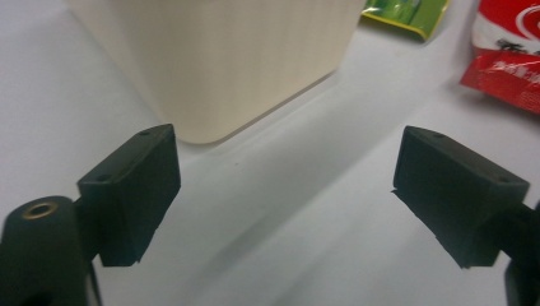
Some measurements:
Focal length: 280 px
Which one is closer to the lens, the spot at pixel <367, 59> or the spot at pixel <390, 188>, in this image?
The spot at pixel <390, 188>
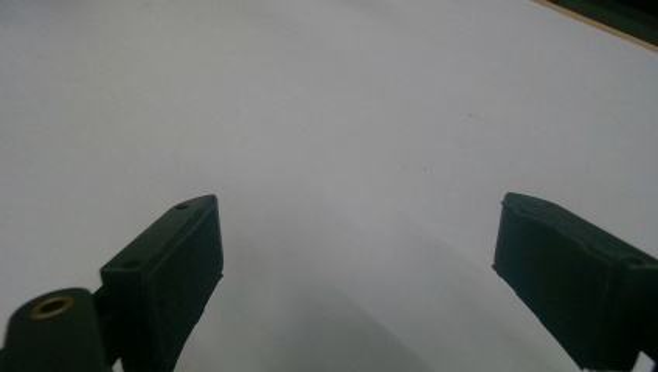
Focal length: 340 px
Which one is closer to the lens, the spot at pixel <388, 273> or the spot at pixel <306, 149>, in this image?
The spot at pixel <388, 273>
